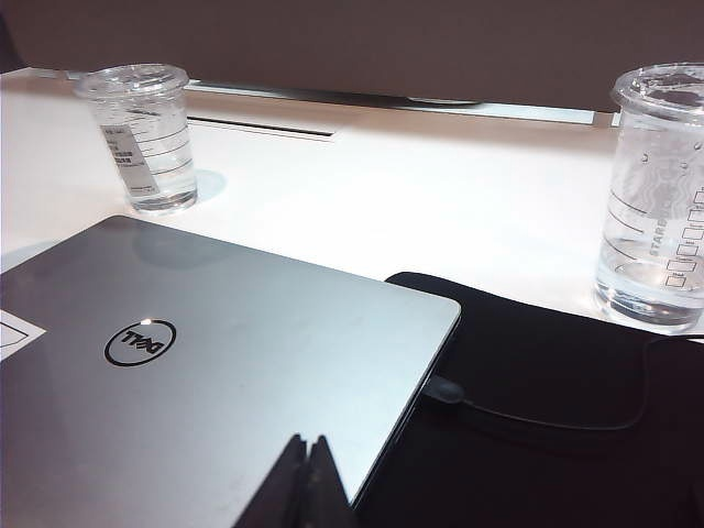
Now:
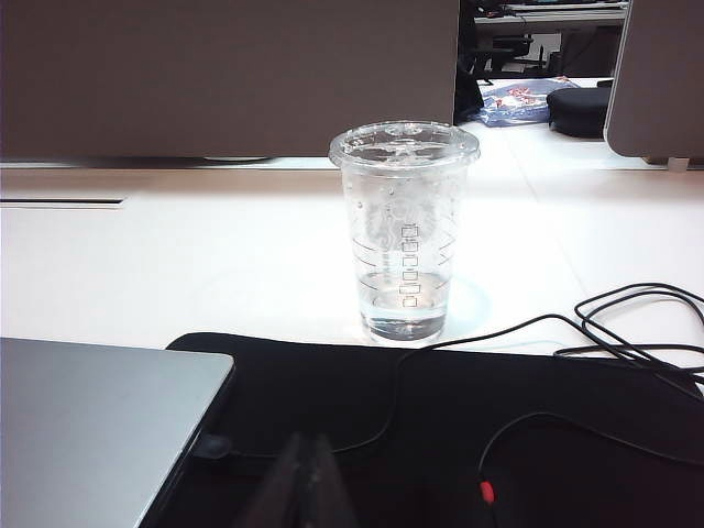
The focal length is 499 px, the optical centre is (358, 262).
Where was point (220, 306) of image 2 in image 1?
[432, 250]
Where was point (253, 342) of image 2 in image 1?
[475, 294]
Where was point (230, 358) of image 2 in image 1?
[458, 305]
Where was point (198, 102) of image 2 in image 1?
[414, 39]
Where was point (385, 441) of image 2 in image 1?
[636, 432]
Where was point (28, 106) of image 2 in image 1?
[255, 34]
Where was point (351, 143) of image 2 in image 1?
[646, 83]
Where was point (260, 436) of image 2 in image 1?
[488, 391]
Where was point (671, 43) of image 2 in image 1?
out of view
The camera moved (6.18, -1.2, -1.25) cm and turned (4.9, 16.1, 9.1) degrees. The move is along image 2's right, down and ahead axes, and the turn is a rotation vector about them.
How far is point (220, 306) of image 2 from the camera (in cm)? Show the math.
In image 1: (432, 250)
Lens distortion: small
With the camera's turn undone = (432, 250) rotated by (-4.9, -16.1, -9.1) degrees = (292, 292)
Disparity in x = 292 - 220 = 72 px
Pixels from centre = 292 - 358 = -66 px
Depth = (focal length * move right - pixels from centre * move ahead) / disparity = (499 * 6.18 - (-66) * (-1.25)) / 72 = (3083.82 - 82.5) / 72 = 3001.32 / 72 = 41.7 cm
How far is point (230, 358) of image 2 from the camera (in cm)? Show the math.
In image 1: (458, 305)
Lens distortion: small
With the camera's turn undone = (458, 305) rotated by (-4.9, -16.1, -9.1) degrees = (326, 342)
Disparity in x = 326 - 230 = 96 px
Pixels from centre = 326 - 358 = -32 px
Depth = (focal length * move right - pixels from centre * move ahead) / disparity = (499 * 6.18 - (-32) * (-1.25)) / 96 = (3083.82 - 40) / 96 = 3043.82 / 96 = 31.7 cm
